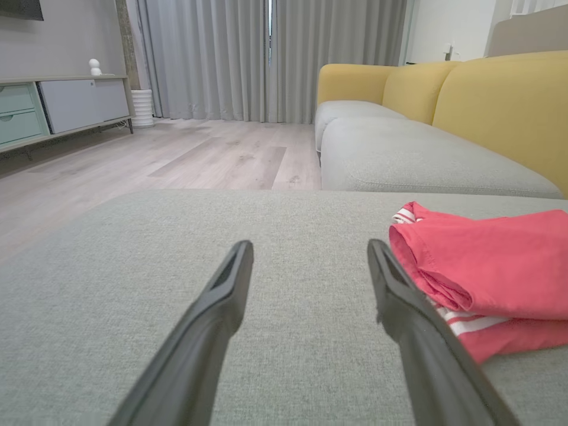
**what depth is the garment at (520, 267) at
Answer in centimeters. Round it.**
21 cm

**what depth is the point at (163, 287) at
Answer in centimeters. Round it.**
25 cm

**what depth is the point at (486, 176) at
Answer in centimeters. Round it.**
65 cm

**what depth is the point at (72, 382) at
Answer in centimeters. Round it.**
18 cm

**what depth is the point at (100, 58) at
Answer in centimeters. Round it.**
279 cm

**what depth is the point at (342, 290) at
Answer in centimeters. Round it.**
24 cm

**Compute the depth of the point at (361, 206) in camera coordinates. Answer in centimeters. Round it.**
40 cm

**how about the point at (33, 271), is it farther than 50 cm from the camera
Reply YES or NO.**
NO

